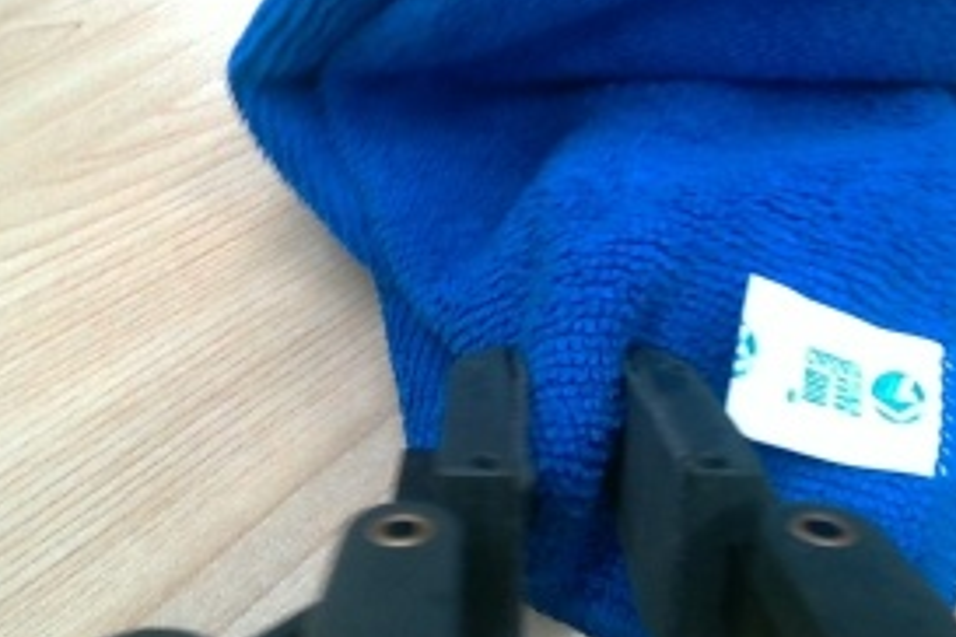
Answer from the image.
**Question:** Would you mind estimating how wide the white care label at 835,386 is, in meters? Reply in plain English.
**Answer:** Side to side, the width of the white care label at 835,386 is about 0.025 meters.

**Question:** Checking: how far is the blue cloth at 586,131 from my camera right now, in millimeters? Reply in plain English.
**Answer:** The blue cloth at 586,131 has a depth from the camera of 119 millimeters.

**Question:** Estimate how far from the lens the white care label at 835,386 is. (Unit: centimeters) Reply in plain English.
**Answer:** The white care label at 835,386 is at a depth of 9.1 centimeters.

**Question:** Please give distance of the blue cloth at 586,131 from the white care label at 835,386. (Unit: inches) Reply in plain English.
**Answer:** The direct distance between the blue cloth at 586,131 and the white care label at 835,386 works out to 2.2 inches.

